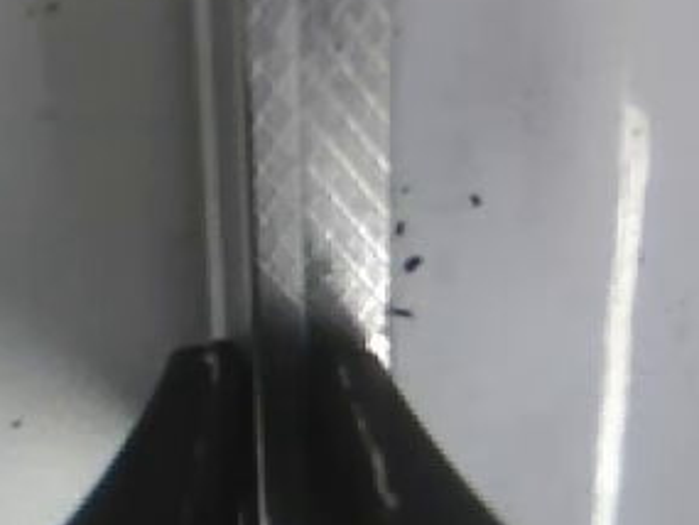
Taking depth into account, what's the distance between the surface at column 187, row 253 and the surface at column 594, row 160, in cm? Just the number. 4.4
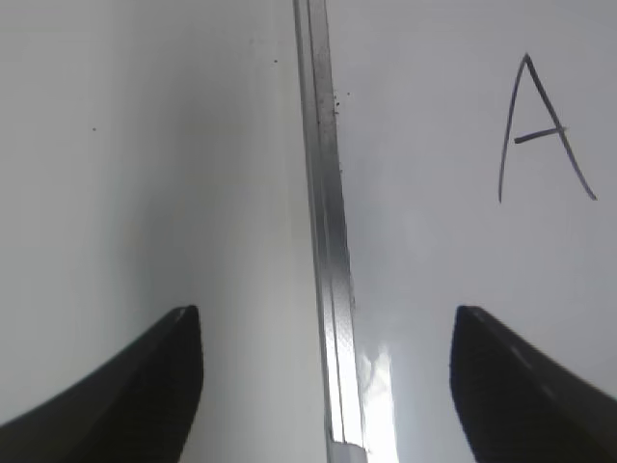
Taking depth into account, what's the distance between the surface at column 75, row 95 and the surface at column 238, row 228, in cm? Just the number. 12.9
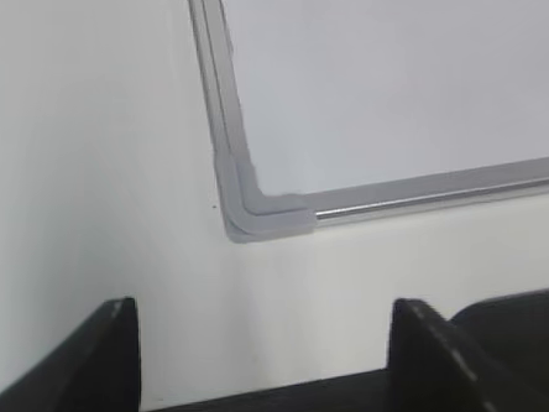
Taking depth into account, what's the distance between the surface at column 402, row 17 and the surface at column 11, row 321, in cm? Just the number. 28.5
